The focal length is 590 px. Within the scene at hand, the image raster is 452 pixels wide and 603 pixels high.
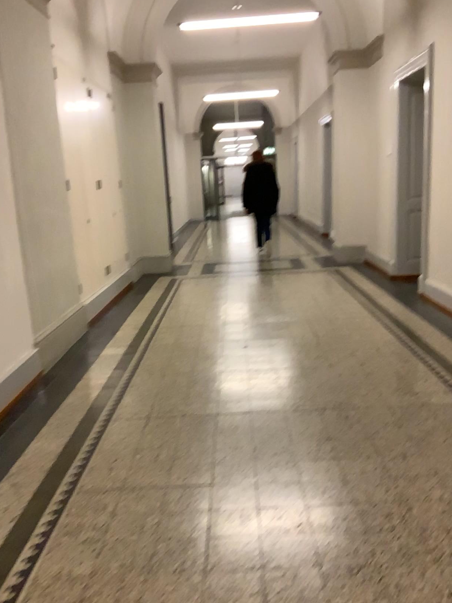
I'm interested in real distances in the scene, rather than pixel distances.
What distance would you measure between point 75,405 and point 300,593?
2140mm

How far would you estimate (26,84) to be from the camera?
424 cm

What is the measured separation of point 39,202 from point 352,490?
3.24 meters

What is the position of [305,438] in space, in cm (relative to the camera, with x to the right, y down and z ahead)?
(41, 71, 304)

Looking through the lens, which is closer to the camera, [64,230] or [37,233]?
[37,233]

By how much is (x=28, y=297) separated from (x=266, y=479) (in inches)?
99.9

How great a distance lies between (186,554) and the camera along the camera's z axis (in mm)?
2140

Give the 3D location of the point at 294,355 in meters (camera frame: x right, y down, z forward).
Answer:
(0.52, 0.41, 4.44)

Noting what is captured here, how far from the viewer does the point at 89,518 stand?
2.40 metres

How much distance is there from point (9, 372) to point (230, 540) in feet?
7.06

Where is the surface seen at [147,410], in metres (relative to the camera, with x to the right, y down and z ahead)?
(-0.47, 0.65, 3.51)

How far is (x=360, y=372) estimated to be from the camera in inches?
157

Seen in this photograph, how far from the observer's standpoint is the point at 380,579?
1957 millimetres

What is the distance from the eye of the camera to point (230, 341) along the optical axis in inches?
192

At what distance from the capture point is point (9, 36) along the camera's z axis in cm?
400

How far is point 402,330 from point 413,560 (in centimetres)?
301

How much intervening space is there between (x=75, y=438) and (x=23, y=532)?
0.88 metres

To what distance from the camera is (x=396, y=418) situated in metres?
3.21

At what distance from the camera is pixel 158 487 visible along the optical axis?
2.62 meters
